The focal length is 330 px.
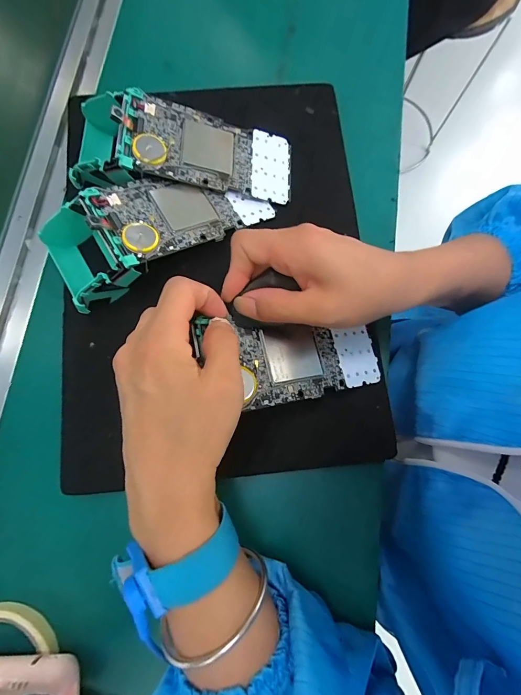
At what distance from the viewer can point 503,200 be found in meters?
0.249

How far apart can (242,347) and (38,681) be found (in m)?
0.230

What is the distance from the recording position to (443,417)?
0.206m

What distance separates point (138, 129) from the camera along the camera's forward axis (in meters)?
0.251

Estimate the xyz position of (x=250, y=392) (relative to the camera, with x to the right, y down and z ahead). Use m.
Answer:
(-0.007, 0.030, 0.215)

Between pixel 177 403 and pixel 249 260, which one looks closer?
pixel 177 403

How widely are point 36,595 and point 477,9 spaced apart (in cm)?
122.1

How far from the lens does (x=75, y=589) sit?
23.2cm

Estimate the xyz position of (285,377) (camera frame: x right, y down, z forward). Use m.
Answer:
(0.017, 0.021, 0.226)

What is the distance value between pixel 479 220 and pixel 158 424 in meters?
0.293

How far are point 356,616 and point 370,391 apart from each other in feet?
0.518

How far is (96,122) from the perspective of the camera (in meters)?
0.280

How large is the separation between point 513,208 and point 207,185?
0.232 meters

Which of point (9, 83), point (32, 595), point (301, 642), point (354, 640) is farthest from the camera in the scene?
point (9, 83)

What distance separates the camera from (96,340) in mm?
258

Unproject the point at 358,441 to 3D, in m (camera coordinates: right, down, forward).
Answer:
(0.074, 0.071, 0.250)

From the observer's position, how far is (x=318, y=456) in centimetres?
24.8

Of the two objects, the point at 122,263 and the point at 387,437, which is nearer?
the point at 122,263

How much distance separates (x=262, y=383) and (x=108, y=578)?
0.181 m

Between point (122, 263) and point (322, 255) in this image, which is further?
point (122, 263)

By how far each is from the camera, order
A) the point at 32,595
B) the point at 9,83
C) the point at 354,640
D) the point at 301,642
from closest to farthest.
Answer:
the point at 301,642
the point at 354,640
the point at 32,595
the point at 9,83

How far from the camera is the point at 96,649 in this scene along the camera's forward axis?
22.4cm

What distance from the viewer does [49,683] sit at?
192mm
